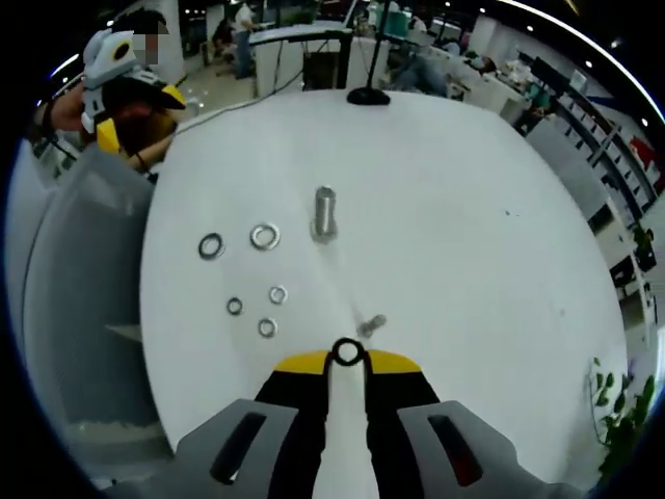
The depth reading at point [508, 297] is 23.5 centimeters.
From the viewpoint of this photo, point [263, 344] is 18.8 centimeters away.
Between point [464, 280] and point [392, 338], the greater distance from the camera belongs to point [464, 280].
